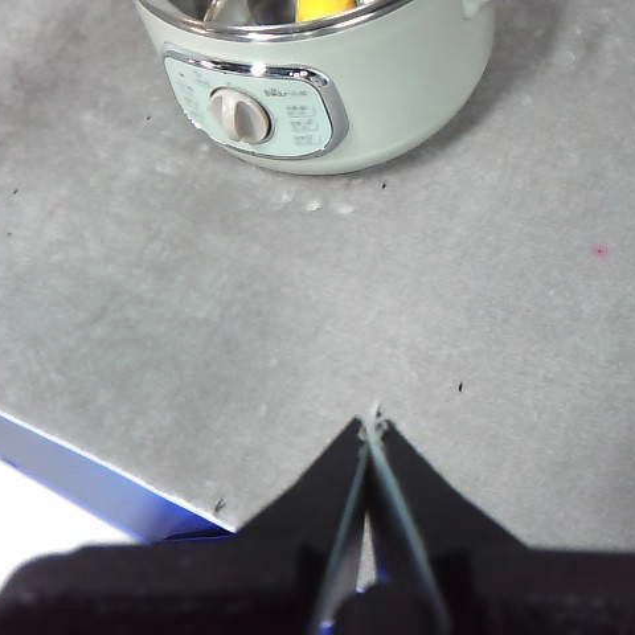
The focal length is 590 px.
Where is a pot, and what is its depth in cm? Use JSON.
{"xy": [327, 80], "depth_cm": 34.8}
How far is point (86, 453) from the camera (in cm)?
37.9
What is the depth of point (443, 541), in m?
0.080
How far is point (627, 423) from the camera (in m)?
0.346
